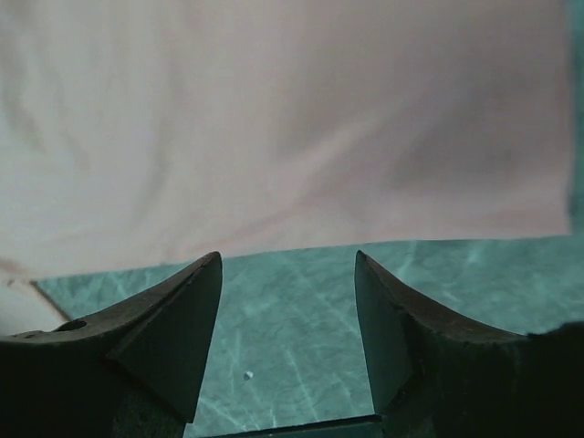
If the hand keeps moving straight where it points, how far until the fingertips are level with the fabric at (175, 130)?

About 7.7 centimeters.

Based on this wrist cam shot, is the fabric at (175, 130) left of where the TCP is now?

yes

